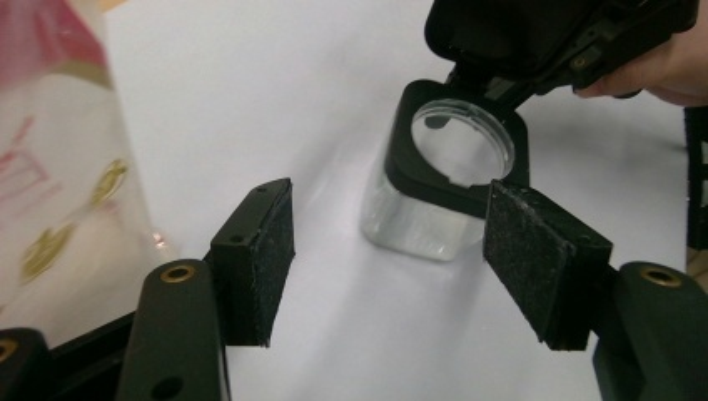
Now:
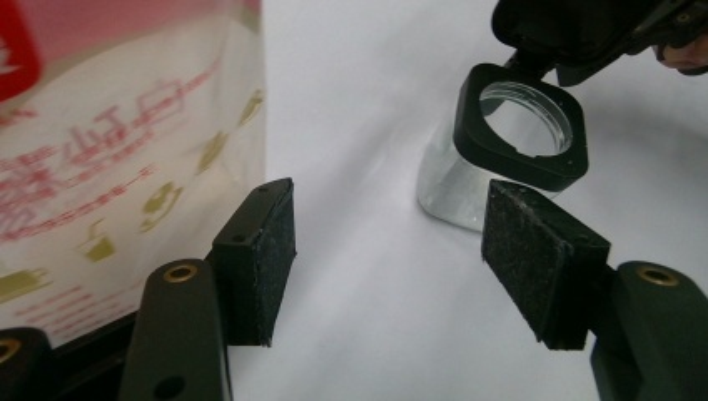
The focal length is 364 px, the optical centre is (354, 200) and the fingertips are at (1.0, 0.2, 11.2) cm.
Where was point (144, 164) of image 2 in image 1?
out of view
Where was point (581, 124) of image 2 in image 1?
[525, 144]
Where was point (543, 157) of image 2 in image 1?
[478, 186]
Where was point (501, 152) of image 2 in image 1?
[433, 183]
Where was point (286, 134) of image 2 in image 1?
[214, 163]
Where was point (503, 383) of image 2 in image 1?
out of view
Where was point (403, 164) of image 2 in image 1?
[347, 188]
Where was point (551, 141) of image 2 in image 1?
[496, 161]
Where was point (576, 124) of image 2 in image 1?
[520, 144]
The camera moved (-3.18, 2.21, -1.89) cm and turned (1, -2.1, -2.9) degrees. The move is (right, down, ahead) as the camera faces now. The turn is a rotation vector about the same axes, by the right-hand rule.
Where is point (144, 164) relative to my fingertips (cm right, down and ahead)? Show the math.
In image 1: out of view, so can't triangulate
Depth ≈ 11.5 cm
Right of the camera = (x − centre x) × depth / focal length = (144 − 354) × 11.5 / 364 = -6.6 cm
Down from the camera = (y − centre y) × depth / focal length = (164 − 200) × 11.5 / 364 = -1.1 cm
Offset = (right, down, depth) − fingertips = (-6.6, -1.1, 11.5) − (1.0, 0.2, 11.2) = (-7.6, -1.3, 0.3) cm
Between the fingers? no
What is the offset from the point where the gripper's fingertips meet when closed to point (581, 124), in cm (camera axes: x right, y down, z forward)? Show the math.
In image 1: (525, 144)
Lens distortion: small
With the camera's turn undone = (525, 144) rotated by (-1, 2.1, 2.9) degrees = (544, 159)
Disparity in x = 544 − 581 = -37 px
Pixels from centre = 544 − 354 = 190 px
Depth = (focal length × move right − pixels from centre × move ahead) / disparity = (364 × (-3.18) − 190 × (-1.89)) / (-37) = (-1157.52 − (-359.1)) / (-37) = -798.42 / (-37) = 21.6 cm
Right of the camera ≈ 13.7 cm
Down from the camera ≈ -4.6 cm
Offset = (right, down, depth) − fingertips = (13.7, -4.6, 21.6) − (1.0, 0.2, 11.2) = (12.7, -4.8, 10.4) cm
Between the fingers? no
